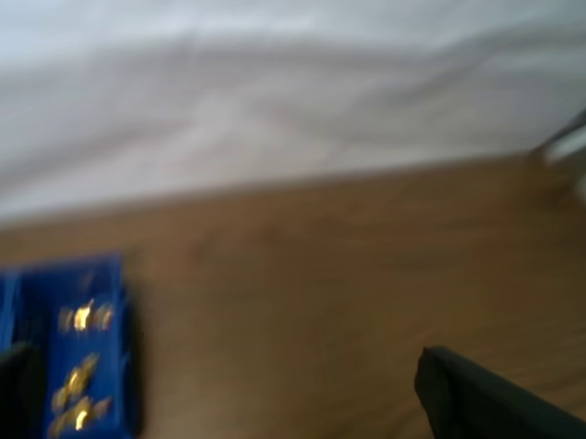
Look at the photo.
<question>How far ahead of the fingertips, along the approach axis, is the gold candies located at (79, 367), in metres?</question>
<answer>0.20 metres</answer>
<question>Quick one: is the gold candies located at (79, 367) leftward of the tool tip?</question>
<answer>yes</answer>
